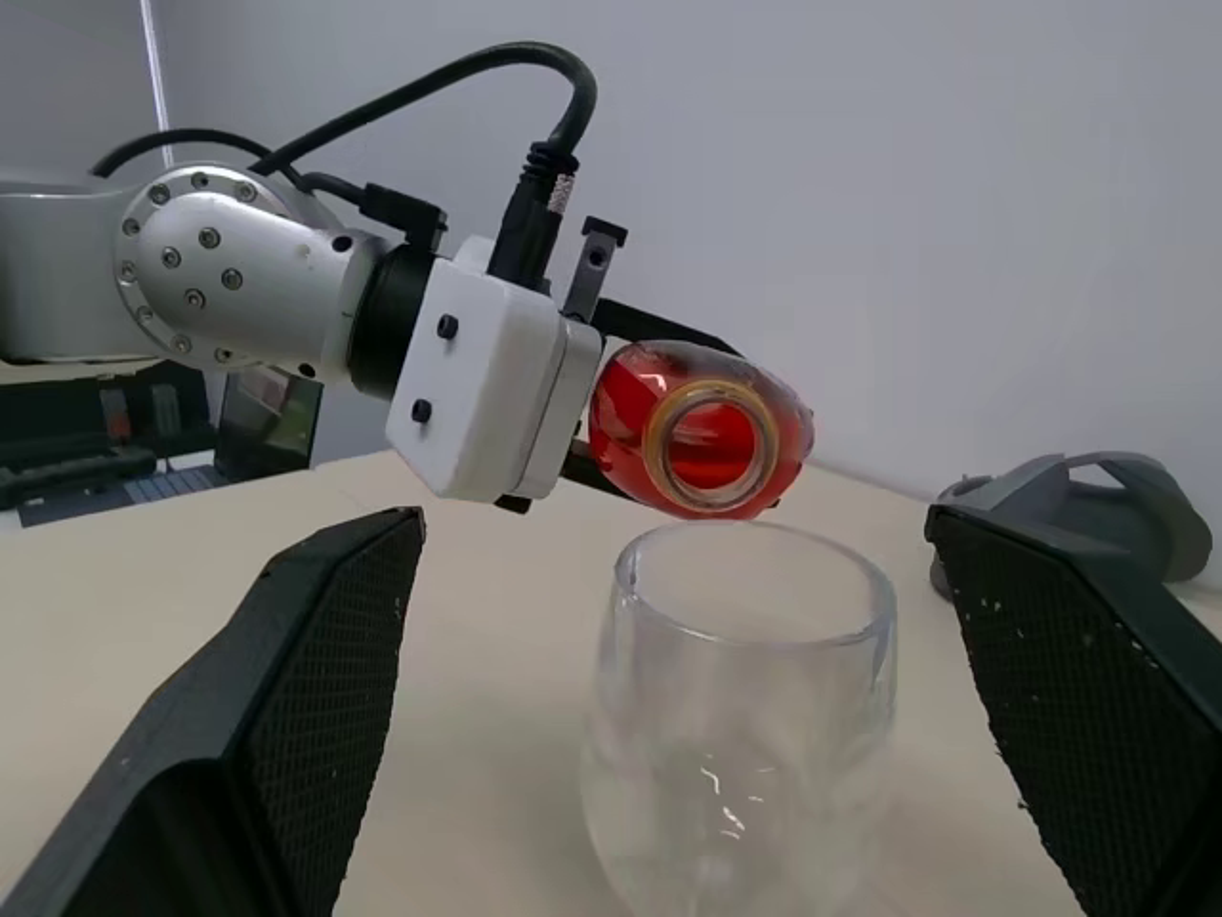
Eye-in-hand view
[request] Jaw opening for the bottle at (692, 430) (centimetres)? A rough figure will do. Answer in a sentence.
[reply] The physical width of the bottle at (692, 430) comes out to 6 centimetres.
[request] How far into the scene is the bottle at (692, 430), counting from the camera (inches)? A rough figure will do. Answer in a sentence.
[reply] The bottle at (692, 430) sits 7 inches from the camera.
